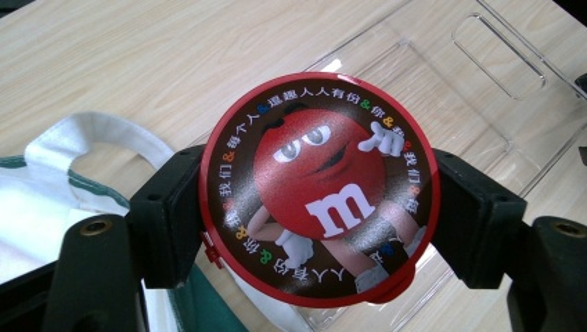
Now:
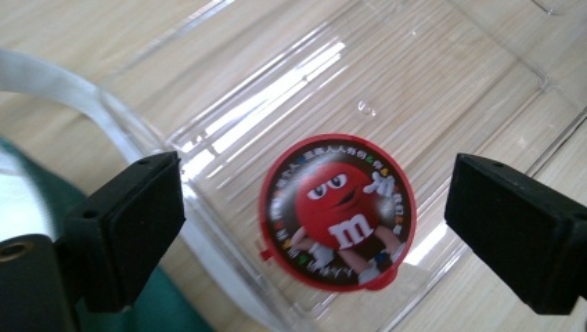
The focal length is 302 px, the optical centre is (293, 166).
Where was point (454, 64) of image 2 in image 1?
[441, 126]
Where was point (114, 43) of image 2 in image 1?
[165, 95]
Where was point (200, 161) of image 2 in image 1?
hidden
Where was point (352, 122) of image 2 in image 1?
hidden
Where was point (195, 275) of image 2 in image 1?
[232, 294]
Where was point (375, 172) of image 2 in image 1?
moved
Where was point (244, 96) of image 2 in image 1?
hidden
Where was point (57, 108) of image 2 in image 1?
[118, 149]
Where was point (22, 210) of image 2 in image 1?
hidden
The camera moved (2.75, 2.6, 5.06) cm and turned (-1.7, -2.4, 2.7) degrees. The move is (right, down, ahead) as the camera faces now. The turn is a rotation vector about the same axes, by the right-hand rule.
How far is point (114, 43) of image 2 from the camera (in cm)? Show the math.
Same point in image 1: (165, 95)
Lens distortion: small
Corrected for the turn = (165, 95) rotated by (1.7, 2.4, -2.7) degrees = (175, 93)
Disparity in x = 175 − 114 = 61 px
Pixels from centre = 175 − 293 = -118 px
Depth = (focal length × move right − pixels from centre × move ahead) ÷ disparity = (302 × 2.75 − (-118) × 5.06) ÷ 61 = (830.5 − (-597.08)) ÷ 61 = 1427.58 ÷ 61 = 23.4 cm
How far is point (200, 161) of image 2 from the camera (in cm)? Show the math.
Same point in image 1: hidden, so can't triangulate
Depth by eye ≈ 20.6 cm
